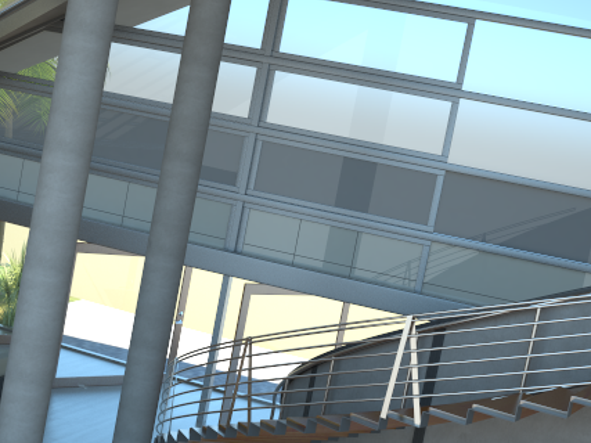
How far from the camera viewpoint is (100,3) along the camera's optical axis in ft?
30.9

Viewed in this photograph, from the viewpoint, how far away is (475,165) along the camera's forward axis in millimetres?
14997

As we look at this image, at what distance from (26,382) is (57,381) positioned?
678 cm

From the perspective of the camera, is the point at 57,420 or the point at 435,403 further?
the point at 57,420

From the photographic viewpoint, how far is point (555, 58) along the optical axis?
581 inches

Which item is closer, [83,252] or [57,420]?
[57,420]

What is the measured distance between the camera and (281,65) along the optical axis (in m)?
15.5

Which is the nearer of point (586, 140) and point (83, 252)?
point (586, 140)

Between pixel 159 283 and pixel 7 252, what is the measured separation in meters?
6.95

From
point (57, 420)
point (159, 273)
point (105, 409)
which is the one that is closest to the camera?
point (159, 273)

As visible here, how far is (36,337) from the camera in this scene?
9.59 m

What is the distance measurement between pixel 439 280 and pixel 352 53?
9.90ft

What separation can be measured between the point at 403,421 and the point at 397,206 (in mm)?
6387

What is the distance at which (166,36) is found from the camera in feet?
52.7

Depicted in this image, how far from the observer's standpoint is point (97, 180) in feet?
54.1

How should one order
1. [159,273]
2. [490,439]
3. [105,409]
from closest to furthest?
1. [490,439]
2. [159,273]
3. [105,409]

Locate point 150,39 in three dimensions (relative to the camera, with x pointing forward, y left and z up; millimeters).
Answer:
(16106, 1901, 2378)

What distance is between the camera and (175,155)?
1170 cm

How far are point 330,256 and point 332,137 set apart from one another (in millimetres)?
1494

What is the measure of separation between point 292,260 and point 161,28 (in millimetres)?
3522

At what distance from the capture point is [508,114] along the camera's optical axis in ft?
48.9

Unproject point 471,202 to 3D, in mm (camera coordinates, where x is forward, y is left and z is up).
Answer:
(15033, -2150, 227)

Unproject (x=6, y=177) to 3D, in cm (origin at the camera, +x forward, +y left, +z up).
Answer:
(1707, 402, 60)
